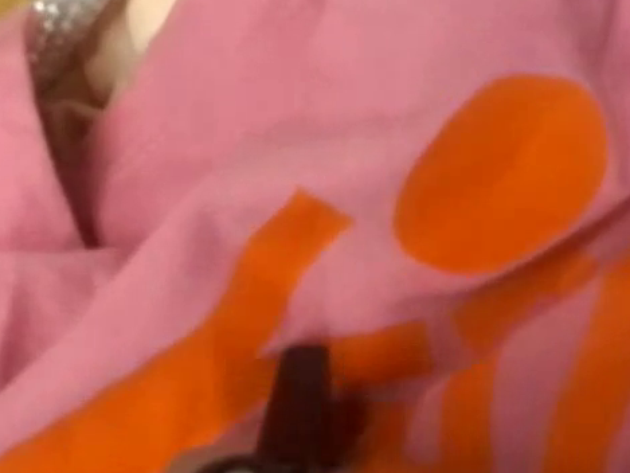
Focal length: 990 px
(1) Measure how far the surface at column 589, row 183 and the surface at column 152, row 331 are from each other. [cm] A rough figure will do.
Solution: ~8 cm
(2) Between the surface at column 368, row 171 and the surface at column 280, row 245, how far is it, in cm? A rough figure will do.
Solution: ~2 cm
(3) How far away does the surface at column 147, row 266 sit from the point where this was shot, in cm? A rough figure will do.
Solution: ~17 cm
